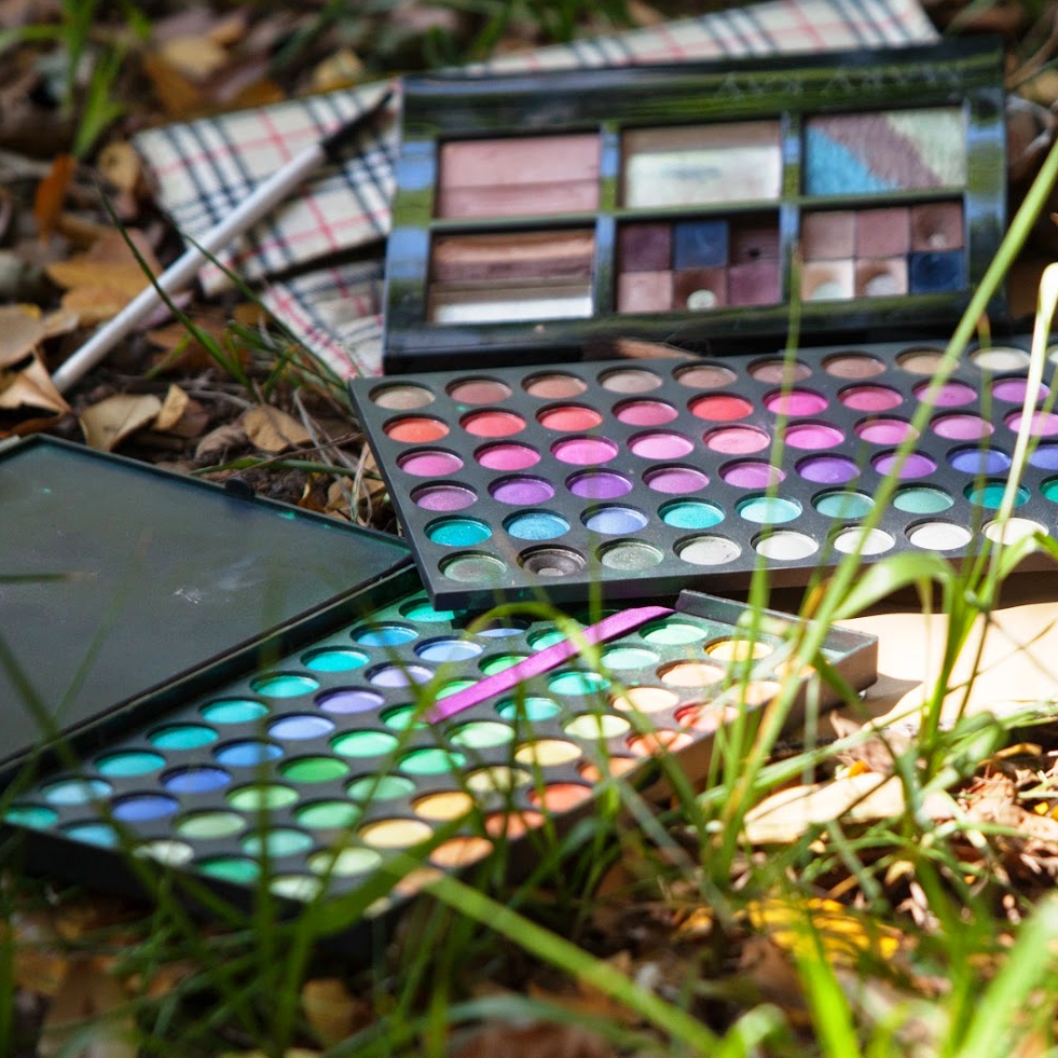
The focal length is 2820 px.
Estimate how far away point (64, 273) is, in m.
0.929
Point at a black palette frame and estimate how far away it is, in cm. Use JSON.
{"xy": [784, 456], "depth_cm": 78.5}
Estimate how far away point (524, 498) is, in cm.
76.5
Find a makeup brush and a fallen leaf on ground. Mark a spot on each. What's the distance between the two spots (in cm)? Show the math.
Makeup brush: at (213, 244), depth ≈ 90.6 cm
Fallen leaf on ground: at (822, 928), depth ≈ 63.5 cm
Offset across the image ≈ 26.2 cm
Depth offset = 90.6 − 63.5 = 27.1 cm
Total distance = √(offset across the image² + depth offset²) = √(26.2² + 27.1²) = 37.7 cm
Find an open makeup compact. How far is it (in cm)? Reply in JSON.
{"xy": [695, 206], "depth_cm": 86.5}
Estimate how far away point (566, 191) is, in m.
0.875
